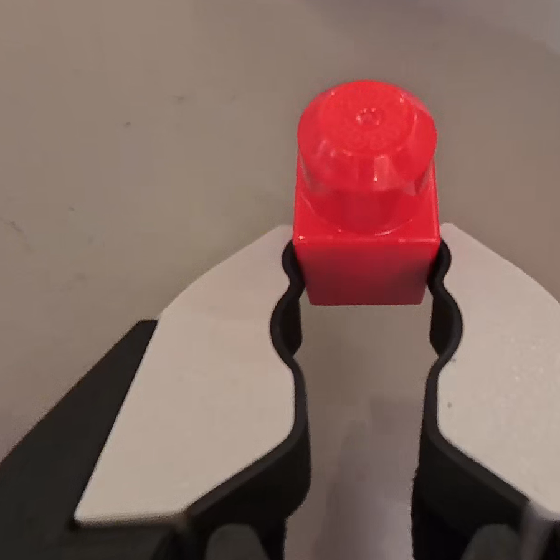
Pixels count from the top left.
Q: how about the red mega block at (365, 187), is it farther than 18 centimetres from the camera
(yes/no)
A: No
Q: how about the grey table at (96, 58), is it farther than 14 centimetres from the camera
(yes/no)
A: Yes
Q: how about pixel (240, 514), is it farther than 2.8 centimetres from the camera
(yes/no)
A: Yes
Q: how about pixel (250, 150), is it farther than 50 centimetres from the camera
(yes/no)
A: No
